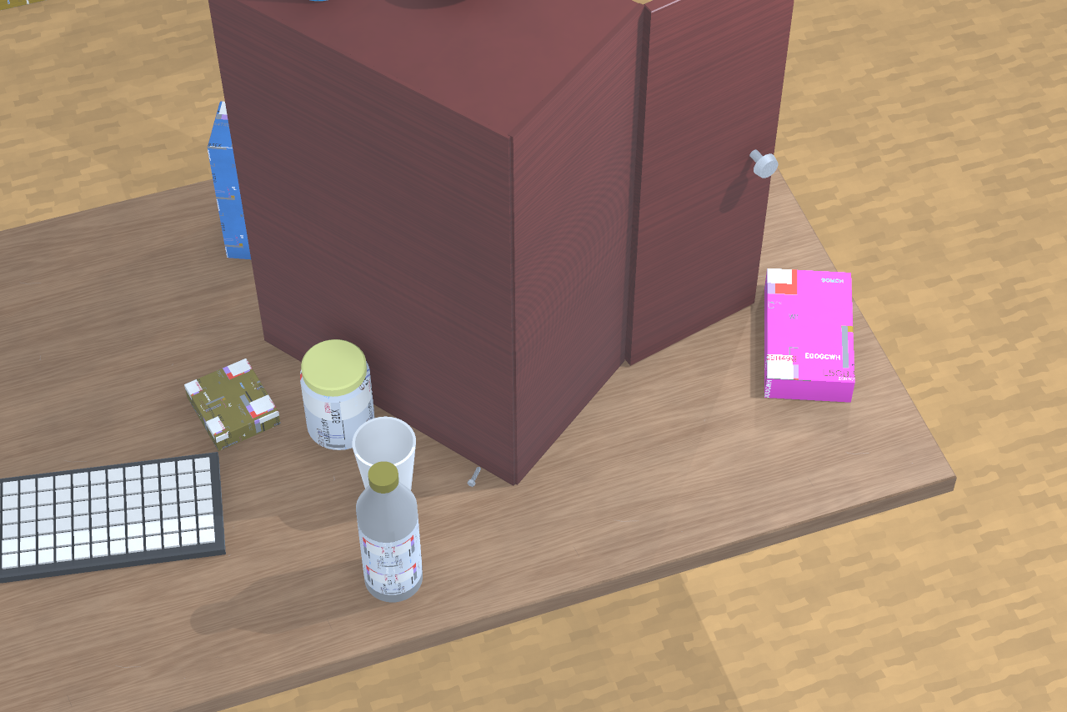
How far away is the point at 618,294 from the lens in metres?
2.244

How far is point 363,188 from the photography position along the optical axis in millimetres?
2029

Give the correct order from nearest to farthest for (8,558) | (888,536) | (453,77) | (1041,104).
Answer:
1. (453,77)
2. (8,558)
3. (888,536)
4. (1041,104)

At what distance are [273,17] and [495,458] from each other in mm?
568

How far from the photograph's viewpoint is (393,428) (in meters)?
2.202

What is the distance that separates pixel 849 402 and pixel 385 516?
1.929 ft

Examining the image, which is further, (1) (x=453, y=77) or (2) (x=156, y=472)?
(2) (x=156, y=472)

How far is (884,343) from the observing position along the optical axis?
3.228 meters

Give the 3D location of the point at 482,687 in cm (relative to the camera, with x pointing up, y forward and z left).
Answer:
(-46.2, 284.9, 7.1)

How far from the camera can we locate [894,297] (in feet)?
10.788

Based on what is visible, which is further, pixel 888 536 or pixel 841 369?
pixel 888 536

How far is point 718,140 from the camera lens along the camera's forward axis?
2.138 metres

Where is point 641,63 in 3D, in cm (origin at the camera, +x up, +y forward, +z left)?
(28.5, 199.5, -10.5)

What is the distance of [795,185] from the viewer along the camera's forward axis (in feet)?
11.287

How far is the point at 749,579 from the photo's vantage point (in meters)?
2.957

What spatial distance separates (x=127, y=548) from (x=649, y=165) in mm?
689

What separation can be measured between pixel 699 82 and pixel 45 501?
83.7 cm
